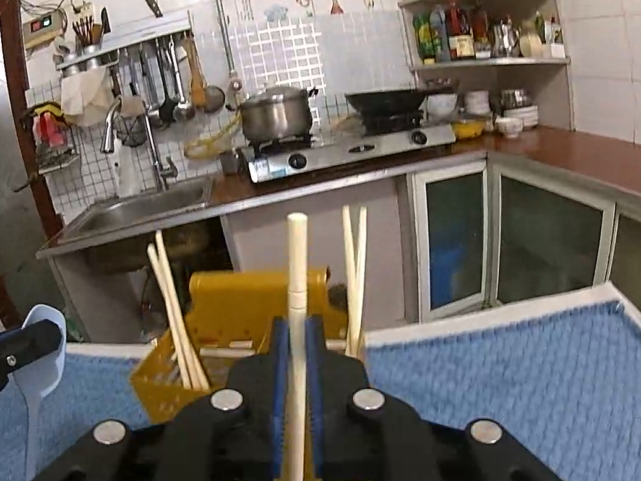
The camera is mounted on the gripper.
[request] Teleop here, how wide is the pot at (274, 114) so I can set the jaws in cm? No need to be exact.
[reply] 23 centimetres.
[request] Tell me the distance from the viewpoint to the pot at (274, 114). I need it in cm. No need to be exact.
[reply] 120 centimetres.
